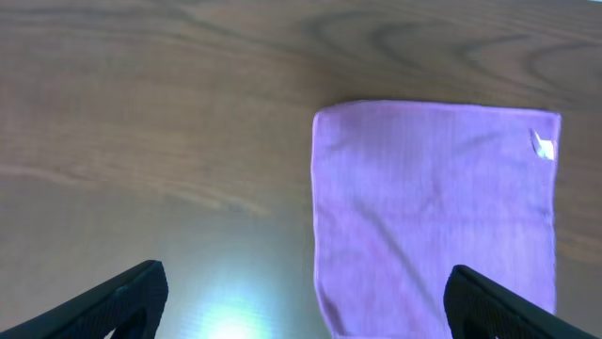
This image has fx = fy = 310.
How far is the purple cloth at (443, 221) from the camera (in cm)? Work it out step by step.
True span ≈ 28.9 cm
Edge pixels: (314, 218), (553, 224)
Span in the image = √((553 − 314)² + (224 − 218)²) = 239 px
Depth = focal length × true span / span in the image = 310 × 28.9 / 239 = 37.5 cm
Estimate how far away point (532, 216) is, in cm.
36.6
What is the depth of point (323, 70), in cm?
39.4
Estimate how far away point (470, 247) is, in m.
0.361
